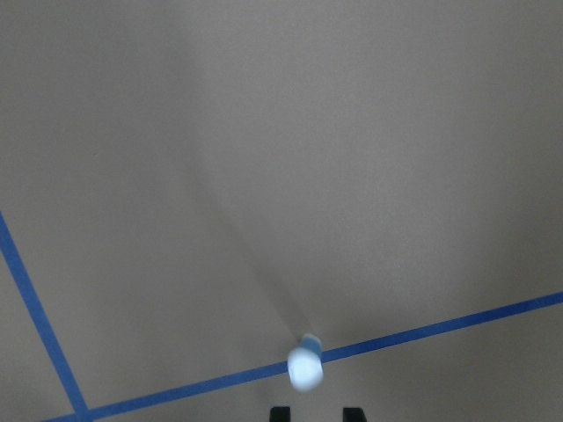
1. The surface at x=254, y=359 is how far from the camera in m? No need to be exact.
0.31 meters
2. Which is nearer to us in this shot, the surface at x=56, y=115 or the surface at x=324, y=274?
The surface at x=56, y=115
3. What is the distance between the surface at x=246, y=258 and the surface at x=254, y=359, measured point to point in m? No need to be exact.
0.08 meters
4. How much extra depth does the surface at x=288, y=384 have over the surface at x=16, y=80 in m? No need to be exact.
0.07 meters
